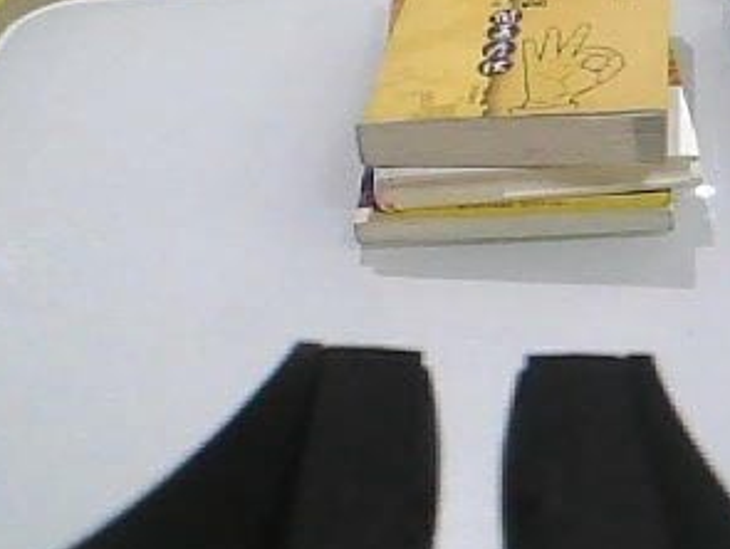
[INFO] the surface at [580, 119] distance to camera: 53.7 cm.
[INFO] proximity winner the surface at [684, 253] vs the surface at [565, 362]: The surface at [565, 362].
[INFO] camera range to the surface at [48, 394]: 54.8 cm.
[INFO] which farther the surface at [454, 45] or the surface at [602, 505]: The surface at [454, 45].
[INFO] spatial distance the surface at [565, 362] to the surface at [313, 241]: 49.3 cm.
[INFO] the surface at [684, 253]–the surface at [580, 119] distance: 8.1 cm.
